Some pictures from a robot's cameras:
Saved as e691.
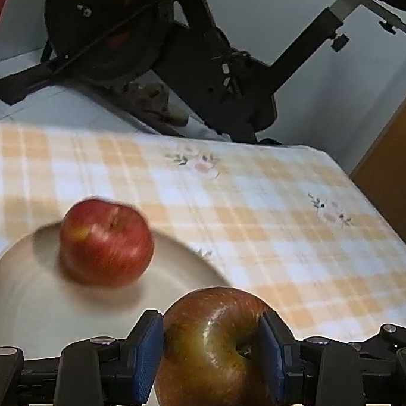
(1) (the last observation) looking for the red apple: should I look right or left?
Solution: Left
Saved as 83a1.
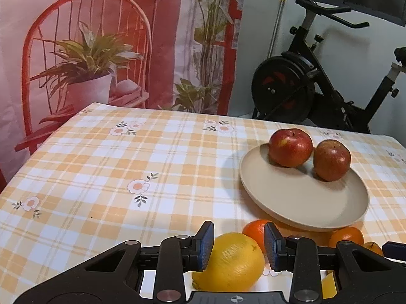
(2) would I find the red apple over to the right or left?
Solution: Right
